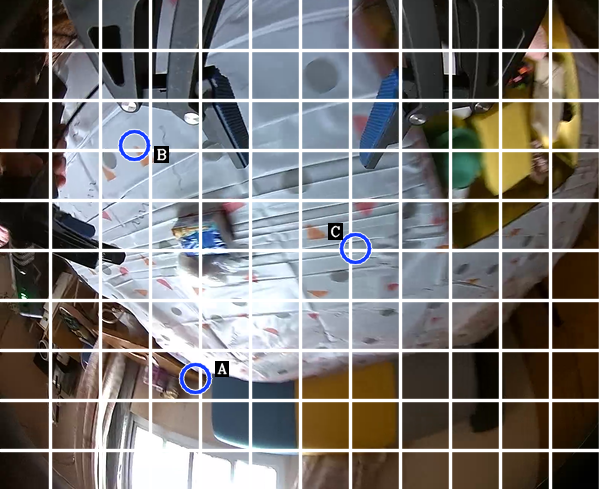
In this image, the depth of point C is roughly 12.0 inches.
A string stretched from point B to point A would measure 48.3 inches.
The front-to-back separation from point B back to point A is 28.5 inches.
